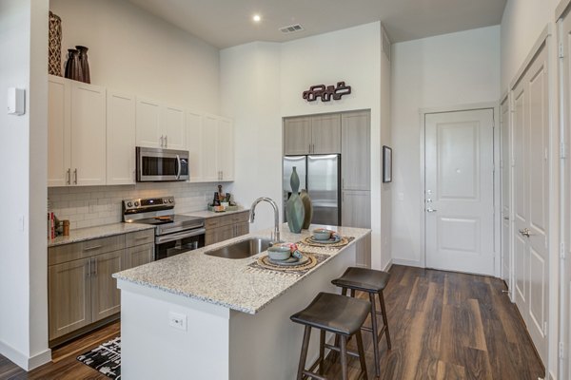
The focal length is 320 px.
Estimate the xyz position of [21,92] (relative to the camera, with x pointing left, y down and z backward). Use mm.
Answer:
(1958, -723, -2406)

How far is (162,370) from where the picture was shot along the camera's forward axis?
1724mm

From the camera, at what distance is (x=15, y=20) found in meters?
2.48

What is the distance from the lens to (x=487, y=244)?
4.67 m

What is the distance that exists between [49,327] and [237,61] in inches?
168

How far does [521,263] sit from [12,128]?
15.1 ft

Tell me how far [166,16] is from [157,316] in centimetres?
402

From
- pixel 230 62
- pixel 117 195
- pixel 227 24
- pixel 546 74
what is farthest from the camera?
pixel 230 62

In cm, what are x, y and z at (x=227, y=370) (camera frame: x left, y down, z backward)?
(26, 83, -149)

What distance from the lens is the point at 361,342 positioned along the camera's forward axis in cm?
209

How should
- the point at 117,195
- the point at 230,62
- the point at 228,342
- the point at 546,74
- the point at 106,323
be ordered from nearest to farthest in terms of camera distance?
the point at 228,342 < the point at 546,74 < the point at 106,323 < the point at 117,195 < the point at 230,62

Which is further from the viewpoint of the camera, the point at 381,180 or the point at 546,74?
the point at 381,180

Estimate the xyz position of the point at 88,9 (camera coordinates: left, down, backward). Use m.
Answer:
(2.12, -1.95, -3.48)

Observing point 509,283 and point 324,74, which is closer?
point 509,283

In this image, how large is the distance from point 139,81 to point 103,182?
4.91 ft

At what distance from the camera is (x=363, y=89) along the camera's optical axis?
4.49 m

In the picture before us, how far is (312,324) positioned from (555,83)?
2093 millimetres

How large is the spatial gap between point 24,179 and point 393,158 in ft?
15.3

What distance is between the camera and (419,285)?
4281 mm

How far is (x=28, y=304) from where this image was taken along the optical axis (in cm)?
240

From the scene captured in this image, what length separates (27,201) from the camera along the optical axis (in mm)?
2398

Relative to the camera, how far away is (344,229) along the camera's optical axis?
10.7ft
